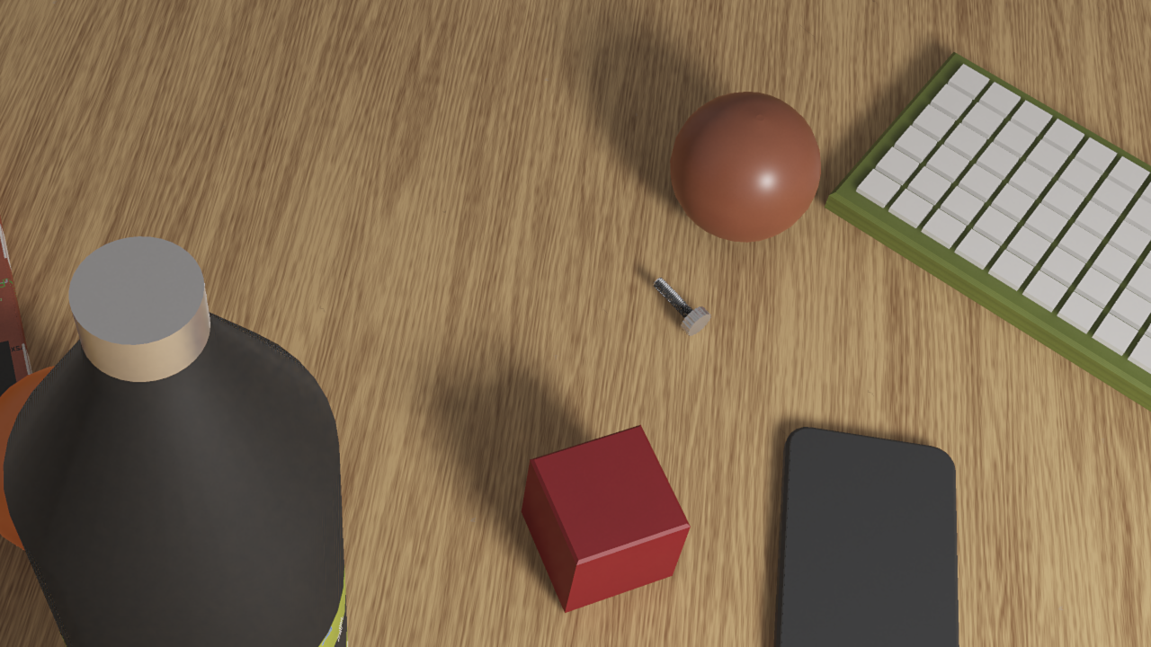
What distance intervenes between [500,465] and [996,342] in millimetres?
250

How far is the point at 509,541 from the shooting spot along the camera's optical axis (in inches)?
26.64

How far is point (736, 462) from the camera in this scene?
2.329 feet

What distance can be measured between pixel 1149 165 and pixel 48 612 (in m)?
0.575

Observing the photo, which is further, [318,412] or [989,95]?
[989,95]

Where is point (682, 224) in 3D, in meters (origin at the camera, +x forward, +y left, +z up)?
(0.781, -0.053, 0.049)

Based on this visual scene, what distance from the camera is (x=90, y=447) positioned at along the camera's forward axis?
14.99 inches

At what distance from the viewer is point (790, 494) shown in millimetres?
694

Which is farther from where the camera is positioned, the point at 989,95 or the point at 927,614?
the point at 989,95

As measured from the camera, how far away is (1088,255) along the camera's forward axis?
77.5cm

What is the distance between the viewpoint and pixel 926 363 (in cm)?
75.0

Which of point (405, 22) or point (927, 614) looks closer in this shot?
point (927, 614)

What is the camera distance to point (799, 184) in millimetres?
733

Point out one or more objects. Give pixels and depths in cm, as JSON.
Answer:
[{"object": "bottle", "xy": [177, 471], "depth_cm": 38.3}, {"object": "ball", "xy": [745, 166], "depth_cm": 72.3}]

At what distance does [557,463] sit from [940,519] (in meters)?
0.178

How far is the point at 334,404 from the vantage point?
705 mm

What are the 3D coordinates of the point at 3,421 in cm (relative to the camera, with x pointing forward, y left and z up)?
(60.8, 22.0, -3.8)

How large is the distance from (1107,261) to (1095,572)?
163 millimetres
